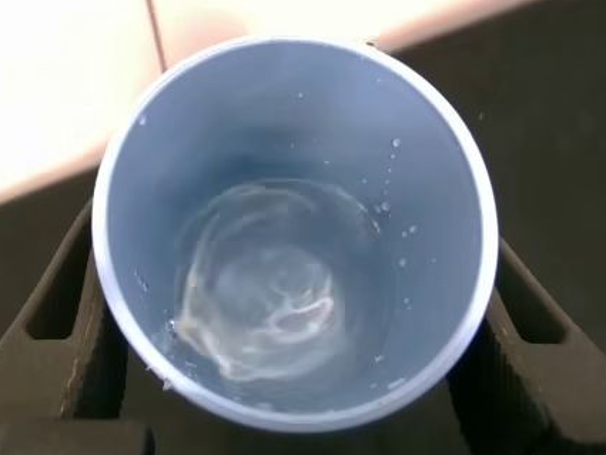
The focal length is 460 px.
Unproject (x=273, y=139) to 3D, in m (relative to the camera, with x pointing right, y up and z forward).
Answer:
(-0.008, 0.022, 0.114)

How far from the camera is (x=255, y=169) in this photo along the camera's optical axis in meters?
0.123

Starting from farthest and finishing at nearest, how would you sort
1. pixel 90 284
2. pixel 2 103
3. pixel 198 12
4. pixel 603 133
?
pixel 603 133, pixel 198 12, pixel 2 103, pixel 90 284

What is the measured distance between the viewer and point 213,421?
9.32 inches

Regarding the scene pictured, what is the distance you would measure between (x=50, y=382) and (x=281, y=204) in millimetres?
79

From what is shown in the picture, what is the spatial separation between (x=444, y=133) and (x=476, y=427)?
0.180 ft

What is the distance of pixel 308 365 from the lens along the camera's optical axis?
123 mm

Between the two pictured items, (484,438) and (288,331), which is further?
(288,331)

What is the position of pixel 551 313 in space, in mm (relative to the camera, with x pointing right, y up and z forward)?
(44, -15, 90)

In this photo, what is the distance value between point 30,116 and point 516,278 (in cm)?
26.5

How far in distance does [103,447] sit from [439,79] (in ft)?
1.088

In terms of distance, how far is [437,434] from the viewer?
0.247 metres

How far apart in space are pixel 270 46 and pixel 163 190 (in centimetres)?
3.9

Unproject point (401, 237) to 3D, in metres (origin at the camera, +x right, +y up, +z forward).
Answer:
(0.023, -0.002, 0.114)

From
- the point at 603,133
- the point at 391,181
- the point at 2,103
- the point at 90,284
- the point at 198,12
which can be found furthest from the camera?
the point at 603,133

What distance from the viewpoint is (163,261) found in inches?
4.30

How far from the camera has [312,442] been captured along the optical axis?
238 millimetres

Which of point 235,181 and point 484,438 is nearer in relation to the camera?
point 484,438

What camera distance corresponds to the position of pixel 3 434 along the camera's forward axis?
5.7cm

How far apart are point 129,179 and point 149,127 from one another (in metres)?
0.011

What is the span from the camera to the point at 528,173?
0.316 metres

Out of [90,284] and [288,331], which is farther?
[288,331]

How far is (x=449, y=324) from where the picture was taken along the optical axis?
0.084 meters
